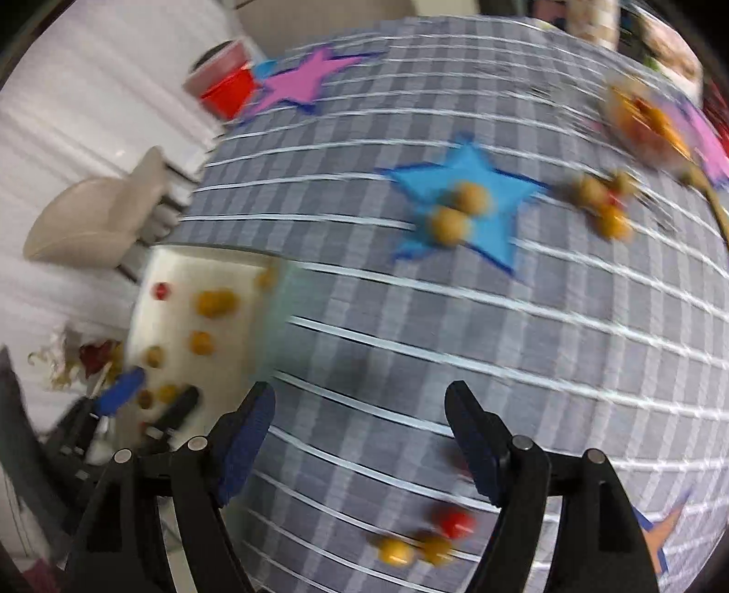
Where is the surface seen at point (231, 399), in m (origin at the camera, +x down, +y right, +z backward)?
(0.083, -0.110, -0.203)

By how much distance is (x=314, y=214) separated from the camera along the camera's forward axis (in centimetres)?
22.9

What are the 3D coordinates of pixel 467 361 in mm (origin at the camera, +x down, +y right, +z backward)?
(39, 62, -160)

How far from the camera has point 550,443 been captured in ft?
0.417

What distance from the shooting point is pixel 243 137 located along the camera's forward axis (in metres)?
0.312

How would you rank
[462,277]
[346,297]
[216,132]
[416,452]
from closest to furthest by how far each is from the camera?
[416,452], [462,277], [346,297], [216,132]

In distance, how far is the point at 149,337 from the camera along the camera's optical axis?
0.861 ft

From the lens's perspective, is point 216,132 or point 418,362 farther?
point 216,132

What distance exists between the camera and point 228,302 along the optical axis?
0.731 ft

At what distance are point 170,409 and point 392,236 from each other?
0.619 ft

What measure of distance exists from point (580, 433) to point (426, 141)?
24.8 cm

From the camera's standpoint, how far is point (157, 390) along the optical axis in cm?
23.7

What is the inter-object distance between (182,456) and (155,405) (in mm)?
256

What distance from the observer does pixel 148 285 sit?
10.11 inches

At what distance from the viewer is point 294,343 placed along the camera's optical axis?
0.659 feet

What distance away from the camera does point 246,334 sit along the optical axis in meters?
0.215

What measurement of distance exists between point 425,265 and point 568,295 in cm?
10.0

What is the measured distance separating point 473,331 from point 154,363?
0.969 ft

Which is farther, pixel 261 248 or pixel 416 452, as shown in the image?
pixel 261 248

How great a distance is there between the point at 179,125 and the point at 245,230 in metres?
1.520

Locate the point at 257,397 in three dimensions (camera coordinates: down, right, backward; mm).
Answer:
(36, -38, -91)

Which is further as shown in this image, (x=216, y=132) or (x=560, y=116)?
(x=216, y=132)

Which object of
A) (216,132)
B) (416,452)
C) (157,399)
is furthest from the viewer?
(216,132)
